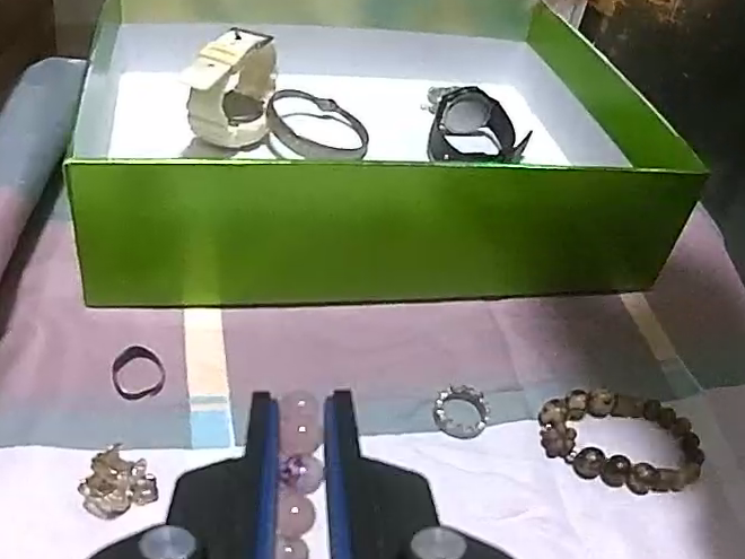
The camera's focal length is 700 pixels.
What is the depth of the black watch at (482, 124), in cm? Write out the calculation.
True size ~ 4.9 cm
Opposite edges: (431, 124), (514, 124)
Size in the image = 514 - 431 = 83 px
Depth = focal length * true size / size in the image = 700 * 4.9 / 83 = 41.3 cm
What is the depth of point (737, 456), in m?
0.243
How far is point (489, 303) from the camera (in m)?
0.304
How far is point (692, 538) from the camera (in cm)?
21.4
